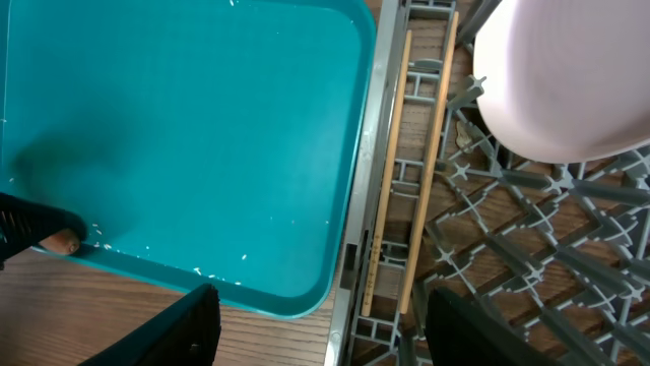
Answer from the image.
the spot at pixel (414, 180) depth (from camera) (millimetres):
281
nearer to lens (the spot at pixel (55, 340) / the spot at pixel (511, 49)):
spot at pixel (511, 49)
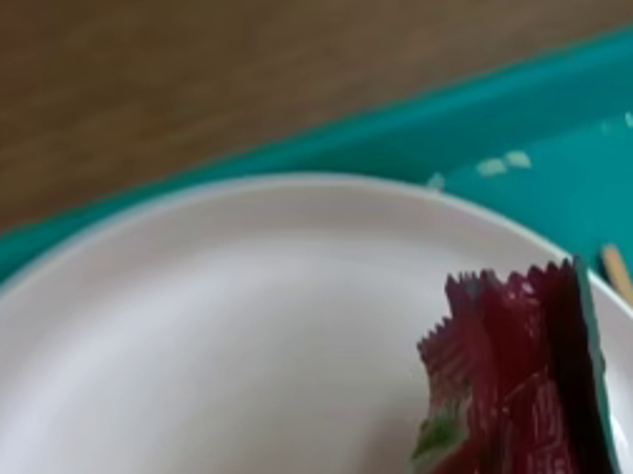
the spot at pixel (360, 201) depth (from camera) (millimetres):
181
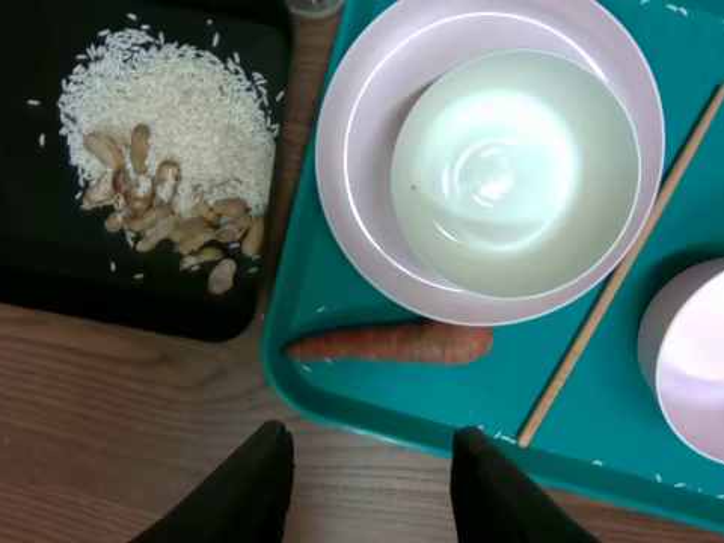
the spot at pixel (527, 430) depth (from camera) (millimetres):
310
